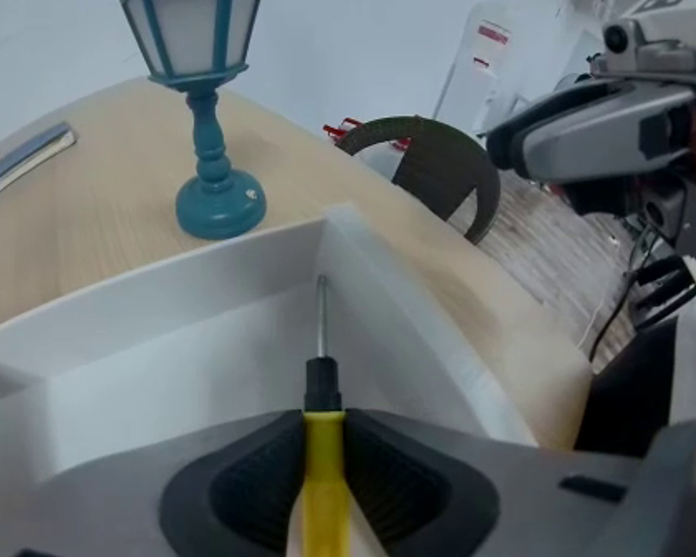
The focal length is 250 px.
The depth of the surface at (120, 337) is 9.2 centimeters.
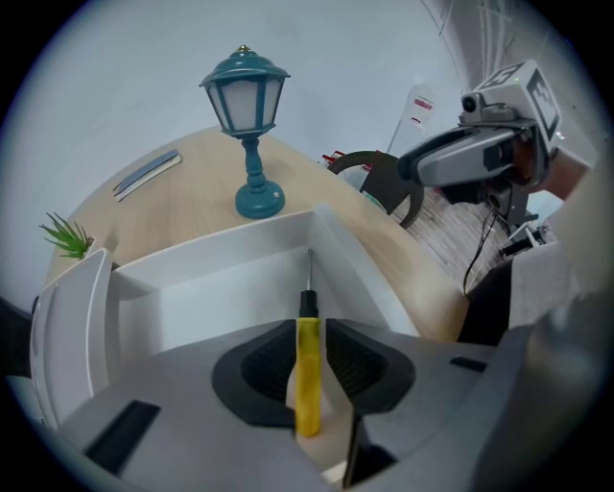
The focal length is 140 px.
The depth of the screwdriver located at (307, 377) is 10.0 centimeters.
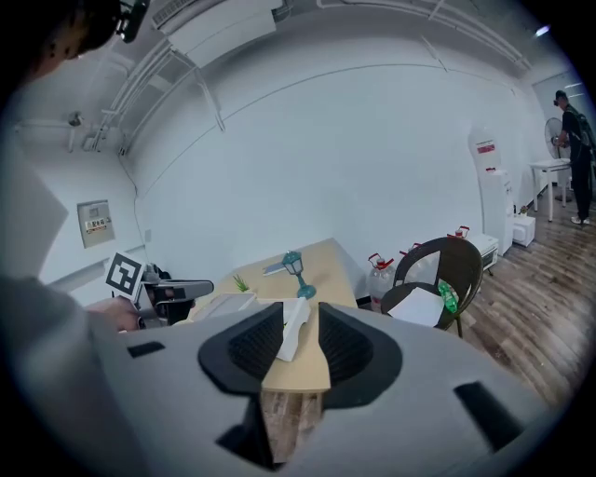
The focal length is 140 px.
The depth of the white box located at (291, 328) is 30.5 centimeters.
